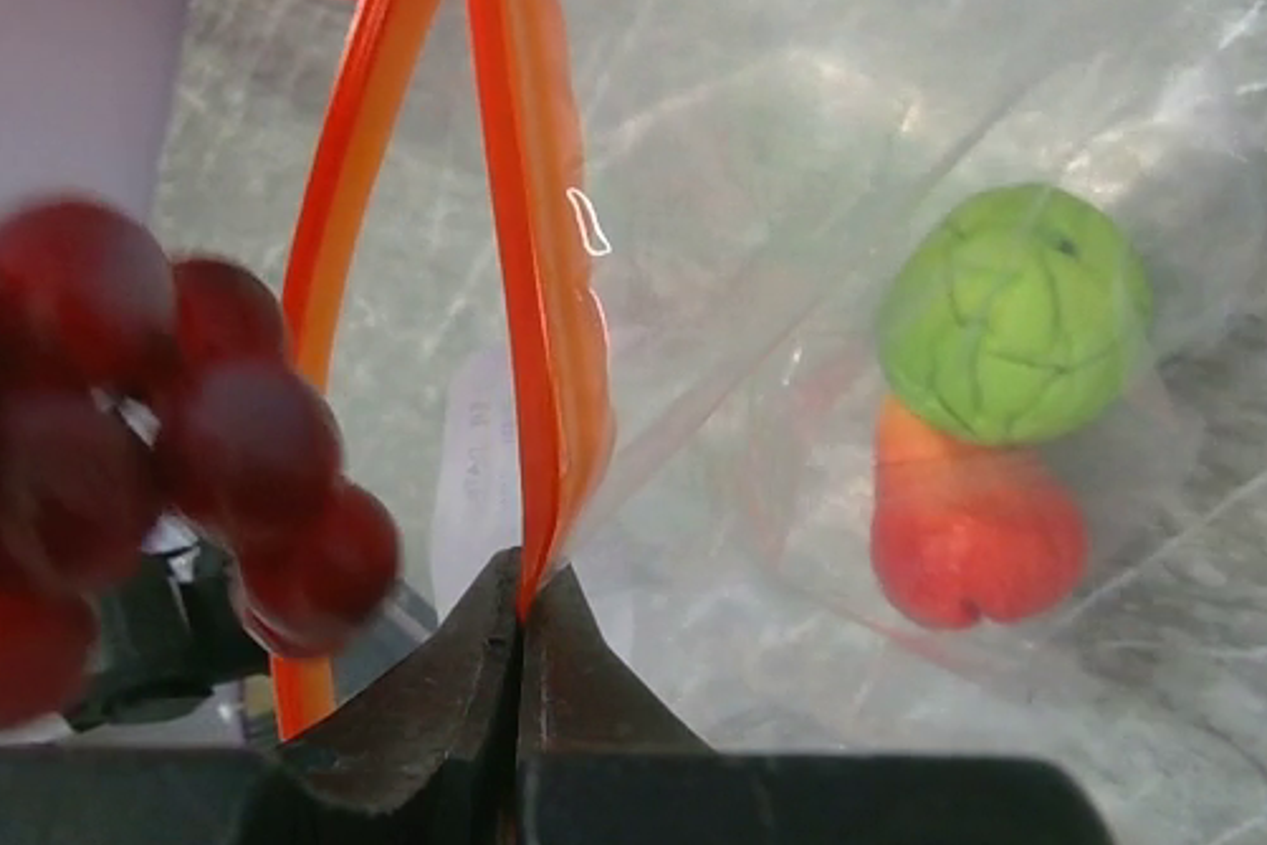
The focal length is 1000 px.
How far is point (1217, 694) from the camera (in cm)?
29.7
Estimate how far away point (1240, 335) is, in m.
0.287
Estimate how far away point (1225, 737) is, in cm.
29.6
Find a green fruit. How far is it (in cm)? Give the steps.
Location: (1015, 317)
Edge pixels: (939, 427), (1100, 213)
Apparent size = √((1100 - 939)² + (427 - 213)²) = 268 px
Physical size ≈ 6.9 cm
Depth = focal length · physical size / apparent size = 1000 · 6.9 / 268 = 25.7 cm
